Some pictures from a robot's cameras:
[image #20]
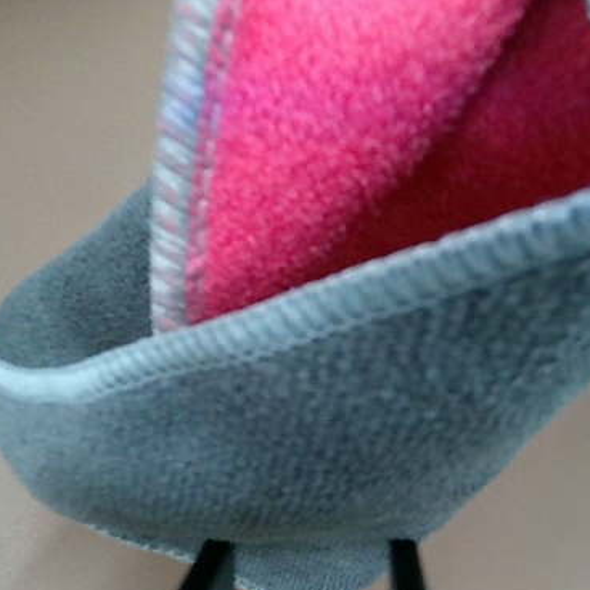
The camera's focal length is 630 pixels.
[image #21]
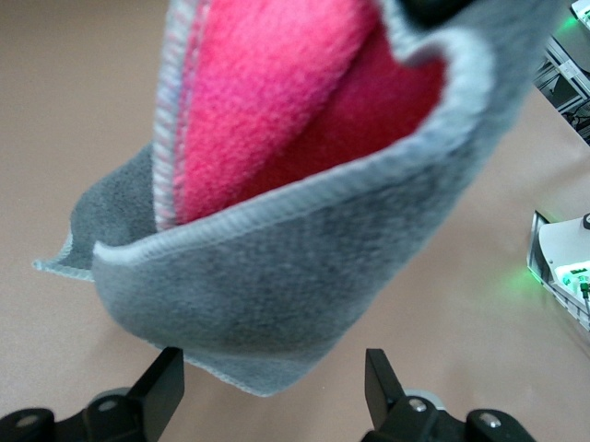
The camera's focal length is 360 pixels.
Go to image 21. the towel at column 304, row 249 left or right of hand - Right.
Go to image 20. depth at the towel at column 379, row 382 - 3.6 in.
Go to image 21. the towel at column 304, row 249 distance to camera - 3.4 in.
